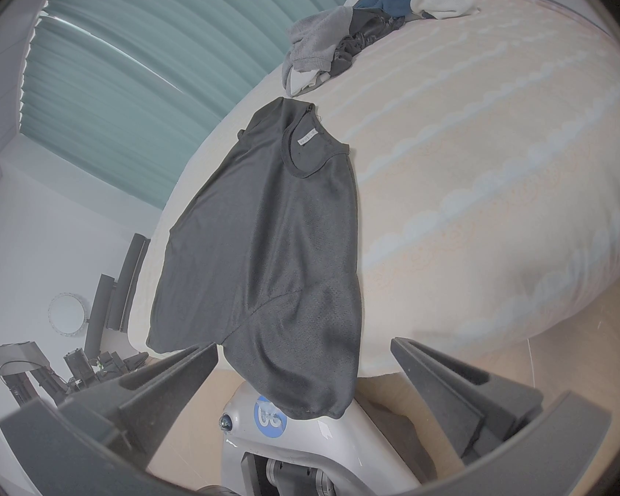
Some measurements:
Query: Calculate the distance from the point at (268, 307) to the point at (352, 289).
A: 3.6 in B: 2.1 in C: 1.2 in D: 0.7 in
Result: A
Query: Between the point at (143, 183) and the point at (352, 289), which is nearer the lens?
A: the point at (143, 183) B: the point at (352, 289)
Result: B
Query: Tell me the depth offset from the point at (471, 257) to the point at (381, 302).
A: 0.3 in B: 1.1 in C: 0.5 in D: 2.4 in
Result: B
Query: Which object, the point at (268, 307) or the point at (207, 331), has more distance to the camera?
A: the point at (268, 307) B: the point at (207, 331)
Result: B
